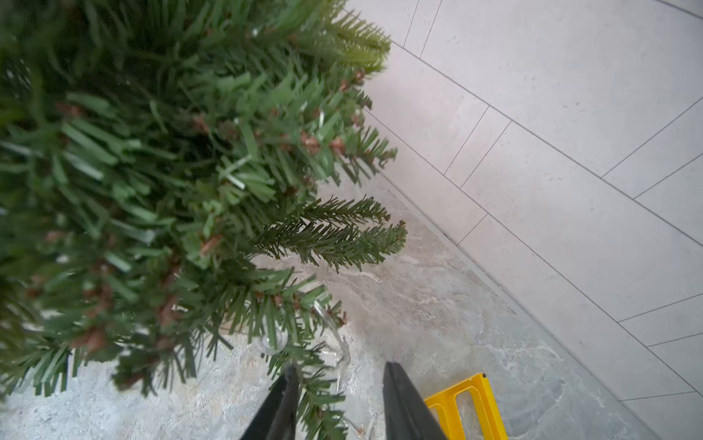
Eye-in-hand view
Which way is the tree from the hand, and how far along each of the hand's axes? Roughly is fine. In the tool frame, the tree is offset from the fingertips by 4 cm to the left, 8 cm up and 1 cm forward.
